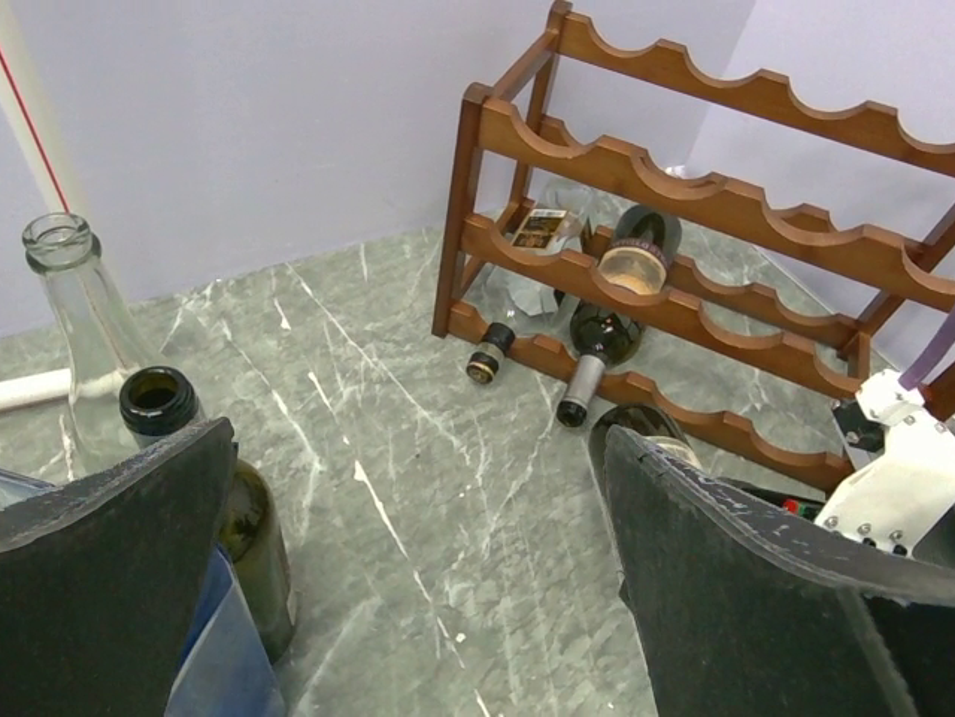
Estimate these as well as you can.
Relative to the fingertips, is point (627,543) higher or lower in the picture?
lower
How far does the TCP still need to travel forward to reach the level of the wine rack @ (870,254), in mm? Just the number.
259
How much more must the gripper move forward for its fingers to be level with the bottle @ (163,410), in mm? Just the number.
63
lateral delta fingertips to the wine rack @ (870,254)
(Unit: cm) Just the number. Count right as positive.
29.8
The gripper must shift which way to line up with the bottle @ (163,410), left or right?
left
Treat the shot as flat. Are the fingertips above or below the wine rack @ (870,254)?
below
